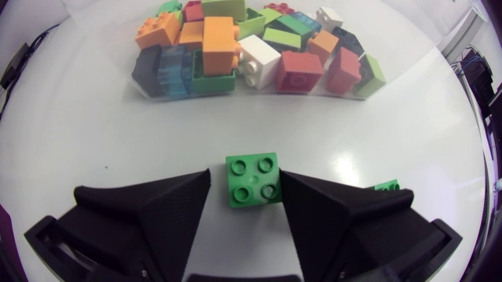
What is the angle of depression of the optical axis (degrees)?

70

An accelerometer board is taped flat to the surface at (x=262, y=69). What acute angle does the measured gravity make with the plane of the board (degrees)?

3

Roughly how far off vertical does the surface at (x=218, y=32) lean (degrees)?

1

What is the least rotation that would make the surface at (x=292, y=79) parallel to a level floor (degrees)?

87

